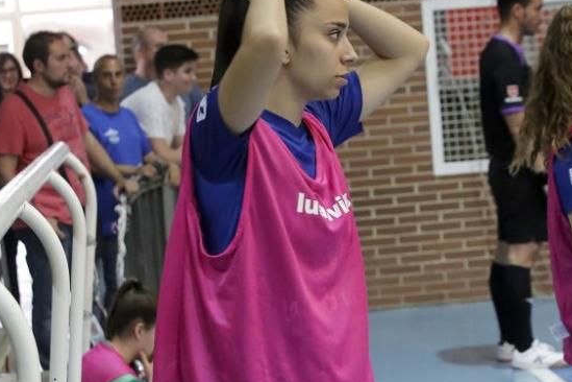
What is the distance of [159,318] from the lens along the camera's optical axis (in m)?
2.26

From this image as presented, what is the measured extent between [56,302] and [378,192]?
7.03m

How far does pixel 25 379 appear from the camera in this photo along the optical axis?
199 centimetres

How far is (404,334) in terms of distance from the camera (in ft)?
28.7

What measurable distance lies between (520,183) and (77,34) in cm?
1068

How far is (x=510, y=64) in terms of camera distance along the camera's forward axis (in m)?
7.25

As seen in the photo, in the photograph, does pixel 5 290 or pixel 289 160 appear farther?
pixel 289 160

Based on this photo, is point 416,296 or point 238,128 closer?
point 238,128

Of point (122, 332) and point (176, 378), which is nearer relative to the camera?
point (176, 378)

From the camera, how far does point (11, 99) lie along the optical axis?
21.5 ft

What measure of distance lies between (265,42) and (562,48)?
1422mm

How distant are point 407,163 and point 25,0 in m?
7.99

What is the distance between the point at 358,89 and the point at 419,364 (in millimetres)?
5189

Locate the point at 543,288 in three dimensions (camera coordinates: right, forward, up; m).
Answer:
(1.97, 10.02, -0.74)

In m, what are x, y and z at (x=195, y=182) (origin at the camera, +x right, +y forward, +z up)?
(-0.15, 2.24, 0.01)

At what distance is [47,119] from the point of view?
6518mm

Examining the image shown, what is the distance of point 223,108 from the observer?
2.11m

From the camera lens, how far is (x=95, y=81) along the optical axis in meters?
7.55

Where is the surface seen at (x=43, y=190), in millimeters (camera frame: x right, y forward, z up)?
(-1139, 6177, 2)

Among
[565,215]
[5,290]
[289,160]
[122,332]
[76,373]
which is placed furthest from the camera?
[122,332]

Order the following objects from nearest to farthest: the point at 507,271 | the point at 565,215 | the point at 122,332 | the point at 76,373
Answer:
the point at 565,215 < the point at 76,373 < the point at 122,332 < the point at 507,271

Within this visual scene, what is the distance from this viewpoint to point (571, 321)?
10.5 ft

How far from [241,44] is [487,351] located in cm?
600
